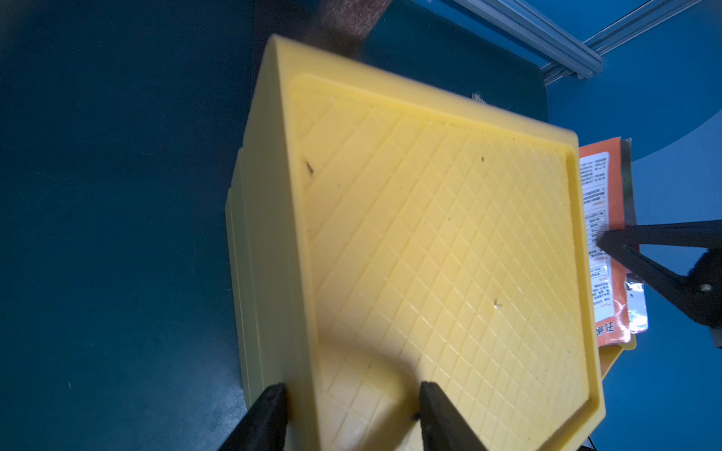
Comparing pixel [287, 270] and pixel [104, 327], the smaller distance from the camera belongs to pixel [287, 270].
Between pixel [449, 71] and pixel [183, 133], the one lying at greater depth is pixel [449, 71].
Of the pair pixel [315, 396] and pixel [193, 341], the one farther out is pixel [193, 341].
